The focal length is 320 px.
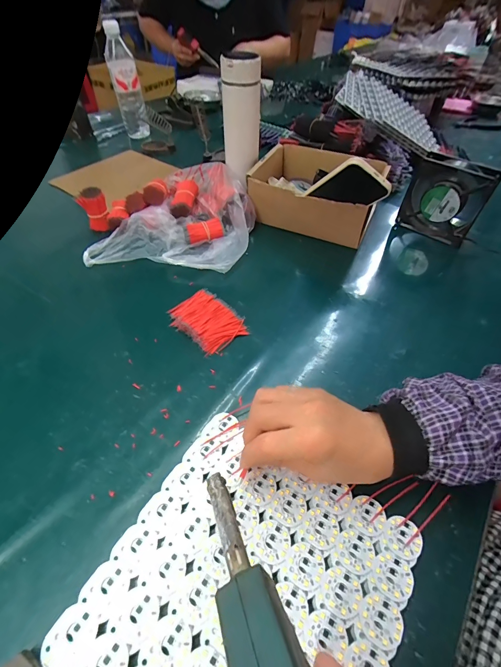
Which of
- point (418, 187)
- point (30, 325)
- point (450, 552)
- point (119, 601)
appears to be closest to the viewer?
point (119, 601)

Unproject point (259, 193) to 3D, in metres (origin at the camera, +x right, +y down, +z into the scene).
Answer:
(0.015, -0.240, 0.545)

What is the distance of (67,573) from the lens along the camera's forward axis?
258 millimetres

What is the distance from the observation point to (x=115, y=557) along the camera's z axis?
25.8 centimetres

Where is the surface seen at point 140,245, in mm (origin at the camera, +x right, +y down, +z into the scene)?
(-185, -147, 534)

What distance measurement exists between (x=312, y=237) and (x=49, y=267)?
44.8 centimetres

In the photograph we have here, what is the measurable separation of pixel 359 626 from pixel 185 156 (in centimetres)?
89.1

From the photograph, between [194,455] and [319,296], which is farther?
[319,296]

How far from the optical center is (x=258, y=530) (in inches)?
10.70

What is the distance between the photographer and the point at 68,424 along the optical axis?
340mm

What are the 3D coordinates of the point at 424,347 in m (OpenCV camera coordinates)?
(0.228, 0.019, 0.415)

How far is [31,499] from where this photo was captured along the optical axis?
0.291m

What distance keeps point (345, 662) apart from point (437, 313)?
1.349ft

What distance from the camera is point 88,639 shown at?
0.226m

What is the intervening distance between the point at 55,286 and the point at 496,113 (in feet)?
4.590

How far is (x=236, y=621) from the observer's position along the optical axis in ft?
0.472

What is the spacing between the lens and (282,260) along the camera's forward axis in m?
0.529

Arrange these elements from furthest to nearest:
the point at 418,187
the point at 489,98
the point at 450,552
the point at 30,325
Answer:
the point at 489,98 > the point at 418,187 > the point at 30,325 > the point at 450,552

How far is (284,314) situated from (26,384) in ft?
1.098

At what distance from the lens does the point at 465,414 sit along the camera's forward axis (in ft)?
0.863

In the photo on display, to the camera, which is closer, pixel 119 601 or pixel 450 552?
pixel 119 601

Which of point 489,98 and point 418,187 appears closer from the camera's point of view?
point 418,187

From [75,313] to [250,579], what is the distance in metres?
0.405
